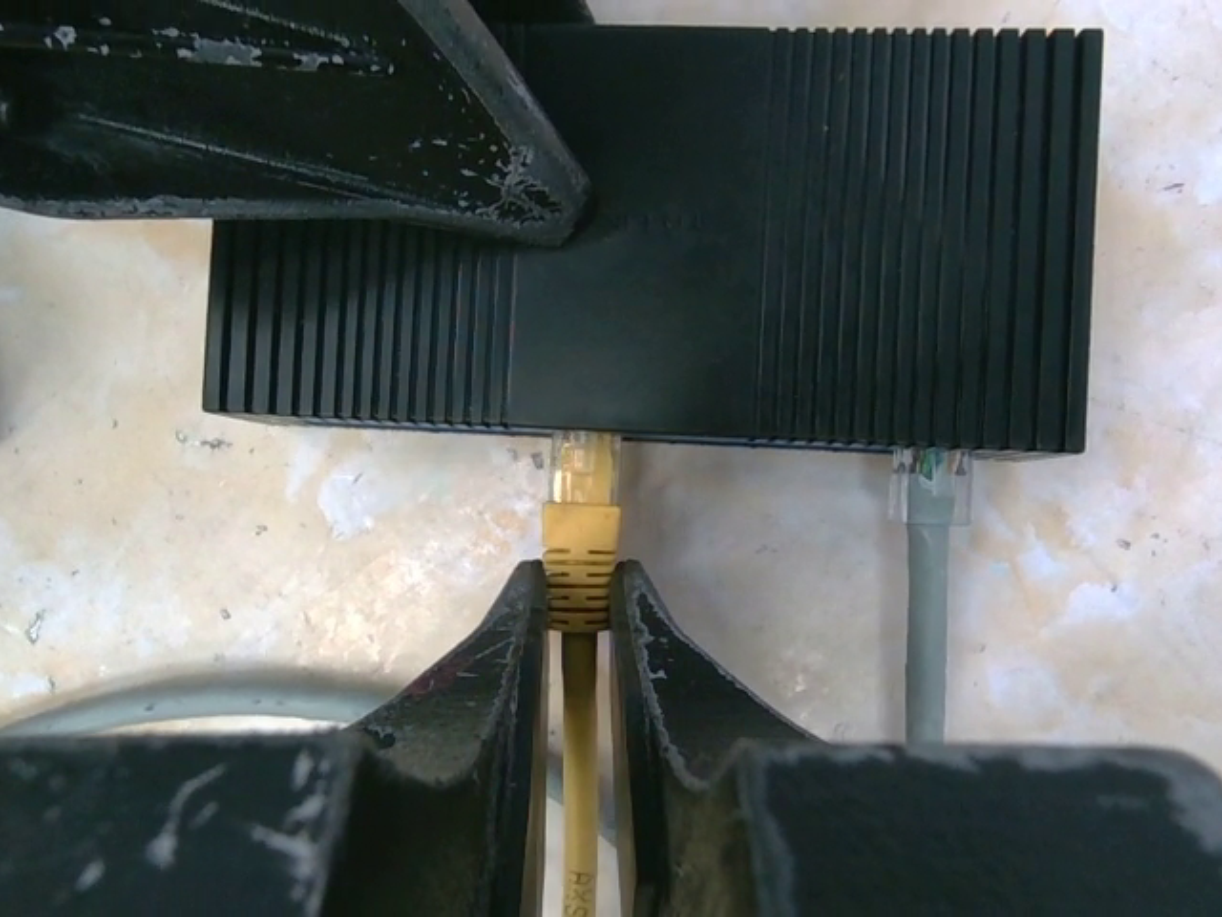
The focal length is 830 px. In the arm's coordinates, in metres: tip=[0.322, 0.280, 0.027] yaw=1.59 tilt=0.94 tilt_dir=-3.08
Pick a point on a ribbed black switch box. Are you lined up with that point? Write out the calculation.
Ribbed black switch box: at (812, 287)
Where the gripper would land, going straight down: (589, 575)
Offset right in the picture ~ 0.036 m
Offset up in the picture ~ 0.046 m
Picture right, in the arm's axes = (cos(yaw), sin(yaw)) = (cos(1.59), sin(1.59)) = (-0.019, 1.000)
Picture up, in the arm's axes = (-sin(yaw), cos(yaw)) = (-1.000, -0.019)
Move = offset right * picture right + offset up * picture up = 0.036 * (-0.019, 1.000) + 0.046 * (-1.000, -0.019) = (-0.047, 0.035) m
Goal = tip + move = (0.322, 0.280) + (-0.047, 0.035) = (0.275, 0.315) m
Distance to move = sqrt((-0.047)**2 + 0.035**2) = 0.059 m
Lined up (within 0.02 m)? 0.059 >= 0.02, so no
